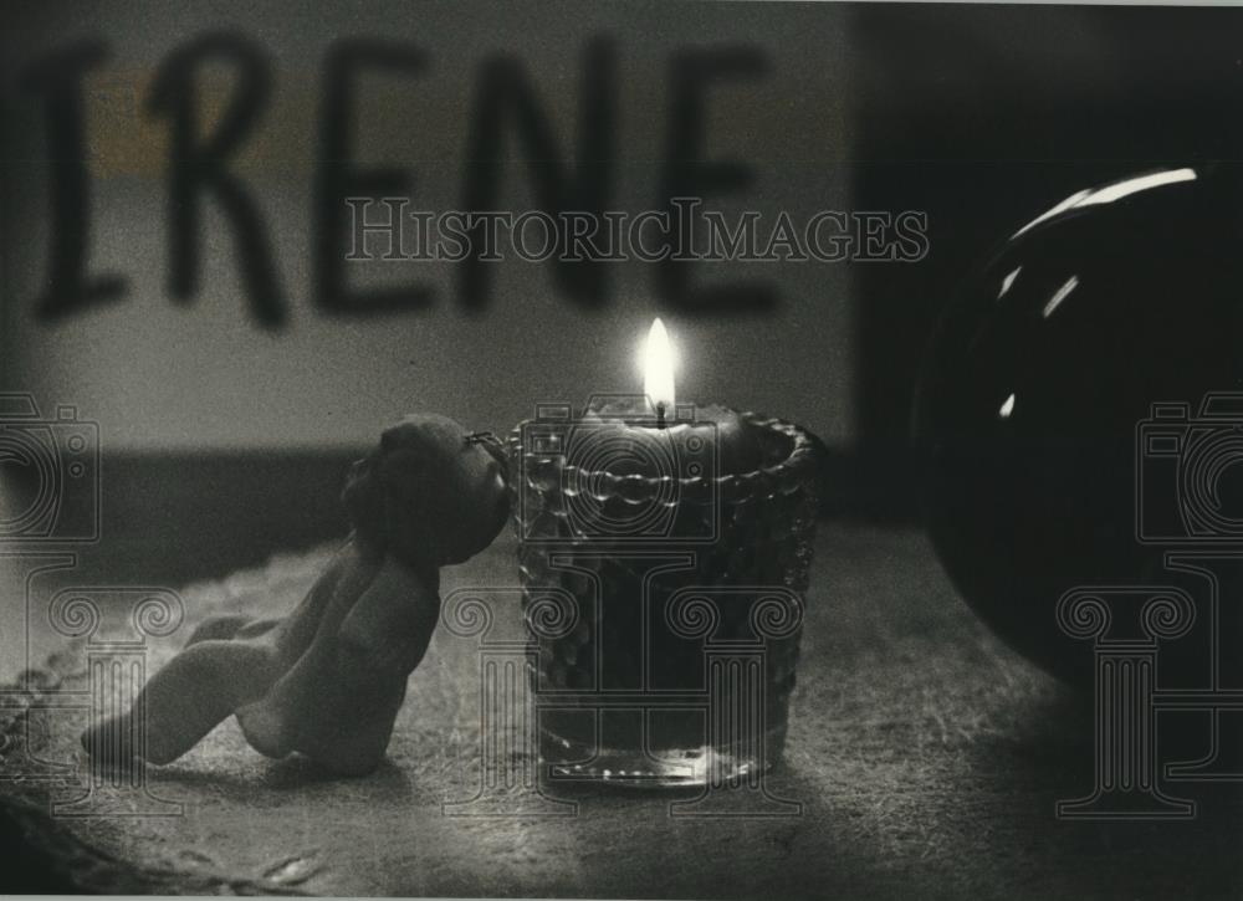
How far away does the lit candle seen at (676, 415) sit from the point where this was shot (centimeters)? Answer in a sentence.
The z-distance from the camera to the lit candle seen at (676, 415) is 43.2 cm.

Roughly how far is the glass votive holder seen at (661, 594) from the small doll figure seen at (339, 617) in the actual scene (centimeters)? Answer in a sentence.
From the glass votive holder seen at (661, 594) to the small doll figure seen at (339, 617) it is 6.0 cm.

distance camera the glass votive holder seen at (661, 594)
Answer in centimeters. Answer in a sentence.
The glass votive holder seen at (661, 594) has a depth from the camera of 43.1 cm.

